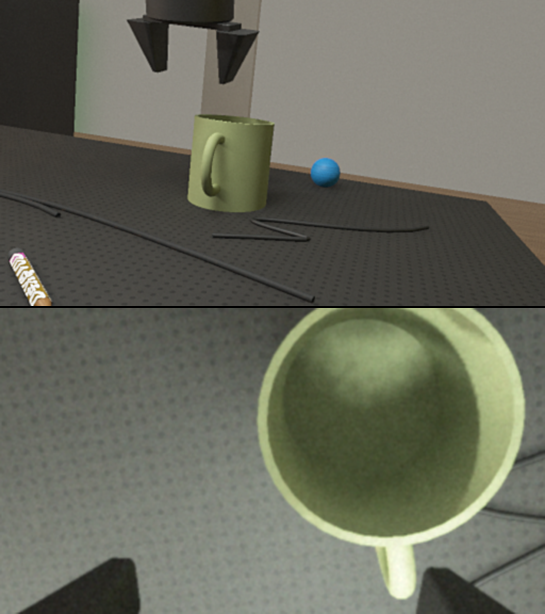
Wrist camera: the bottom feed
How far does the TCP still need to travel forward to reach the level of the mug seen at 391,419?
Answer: 5 in
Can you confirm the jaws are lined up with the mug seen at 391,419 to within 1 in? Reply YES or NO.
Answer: NO
